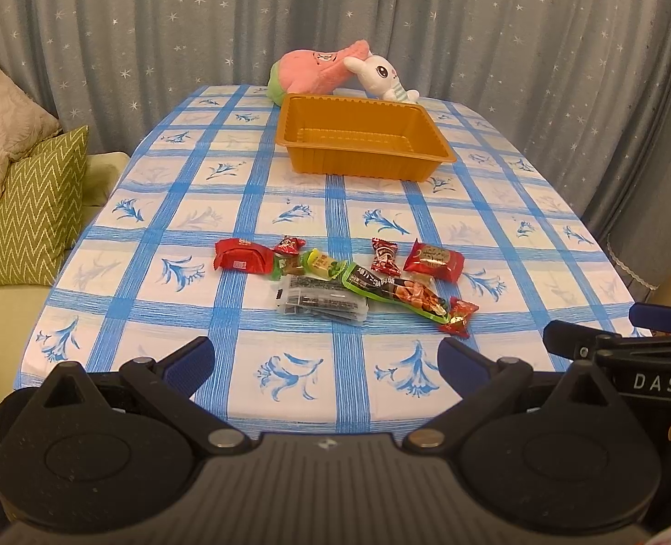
When you look at this photo, can you tell me which of the two, pixel [220, 385] or pixel [78, 30], is positioned farther away from the camera that took it? -> Pixel [78, 30].
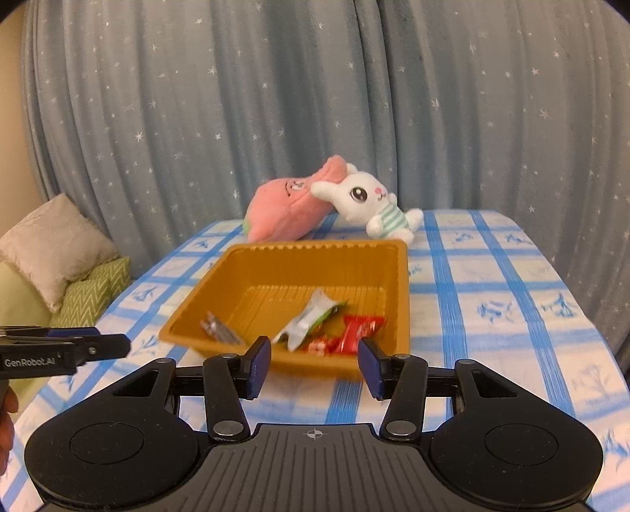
When you look at this photo, can you tell me which of the two, pixel [261, 250] or pixel [203, 317], is positioned farther away from the camera that took it? -> Pixel [261, 250].
